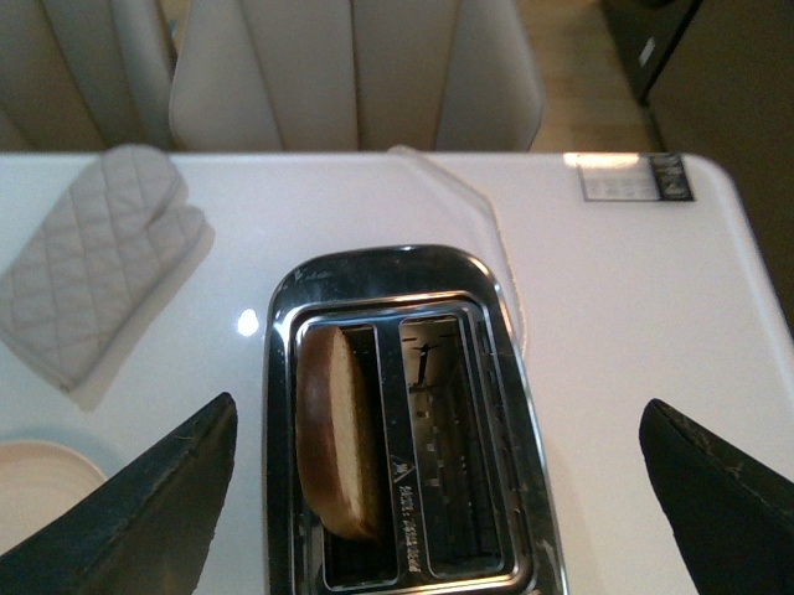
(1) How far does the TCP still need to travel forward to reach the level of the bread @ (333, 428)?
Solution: about 80 mm
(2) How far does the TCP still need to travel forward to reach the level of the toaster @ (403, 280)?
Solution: about 204 mm
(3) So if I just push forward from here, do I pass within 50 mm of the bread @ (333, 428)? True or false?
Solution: false
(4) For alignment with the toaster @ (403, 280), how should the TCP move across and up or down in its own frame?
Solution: 4 mm to the left; 75 mm down
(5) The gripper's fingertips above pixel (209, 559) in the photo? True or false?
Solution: true
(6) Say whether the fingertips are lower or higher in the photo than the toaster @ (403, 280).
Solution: lower
